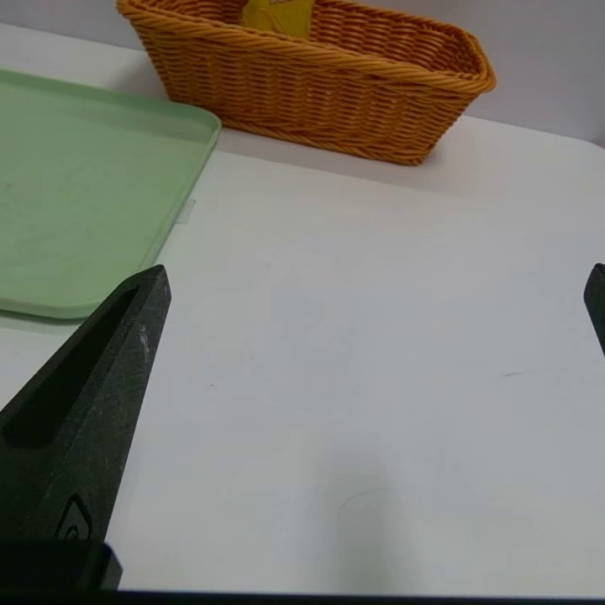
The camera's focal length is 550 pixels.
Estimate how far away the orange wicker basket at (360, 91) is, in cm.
40.8
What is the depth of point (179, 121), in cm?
44.8
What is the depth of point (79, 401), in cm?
8.0
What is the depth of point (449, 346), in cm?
29.6
